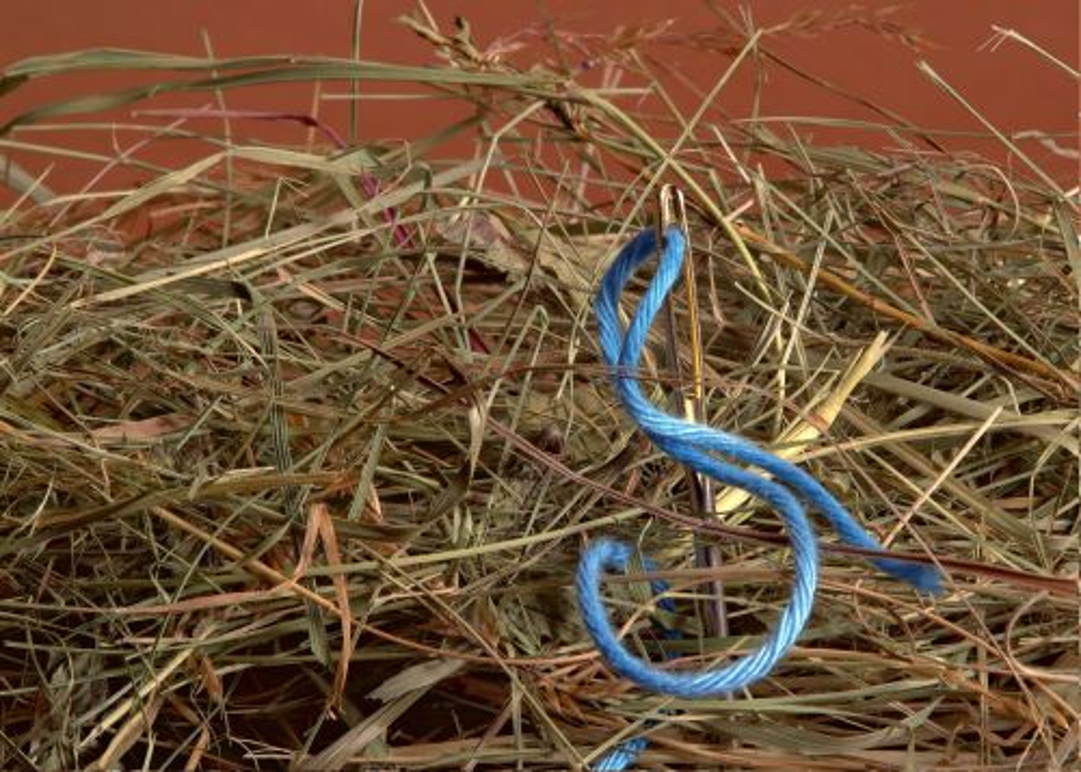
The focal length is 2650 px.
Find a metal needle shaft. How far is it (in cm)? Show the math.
Position in the image: (692, 401)
Endpoints: (666, 184), (718, 634)
Apparent span = sqrt((718 - 666)**2 + (634 - 184)**2) = 453 px
Real span ~ 4.9 cm
Depth = focal length * real span / apparent span = 2650 * 4.9 / 453 = 28.7 cm
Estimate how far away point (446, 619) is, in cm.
28.5
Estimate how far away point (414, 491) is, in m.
0.309
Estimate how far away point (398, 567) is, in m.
0.288
